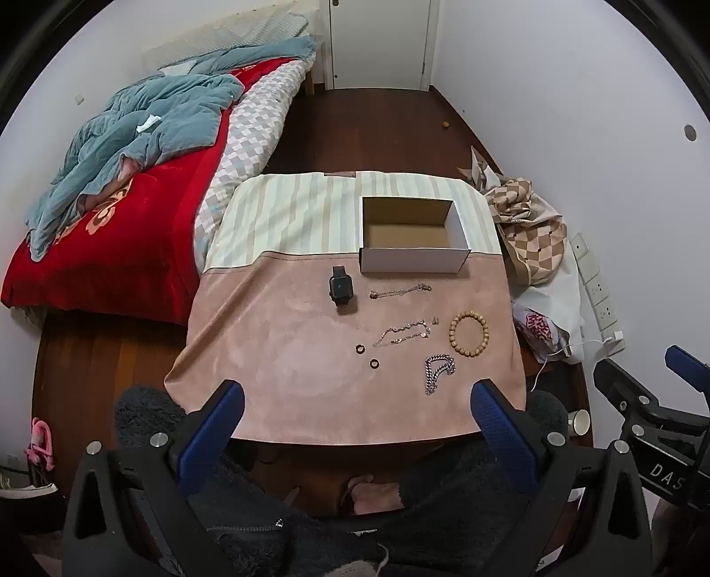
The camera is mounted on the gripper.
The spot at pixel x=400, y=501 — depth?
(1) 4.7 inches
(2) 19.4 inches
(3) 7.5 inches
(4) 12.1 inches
(2)
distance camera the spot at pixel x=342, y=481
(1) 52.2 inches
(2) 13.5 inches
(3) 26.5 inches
(3)
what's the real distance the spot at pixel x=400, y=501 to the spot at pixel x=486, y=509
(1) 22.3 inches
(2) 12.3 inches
(2)
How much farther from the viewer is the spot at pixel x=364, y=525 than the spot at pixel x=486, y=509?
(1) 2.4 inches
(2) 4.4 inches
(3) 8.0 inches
(1)
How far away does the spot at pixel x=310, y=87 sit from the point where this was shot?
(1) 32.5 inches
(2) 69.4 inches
(2)
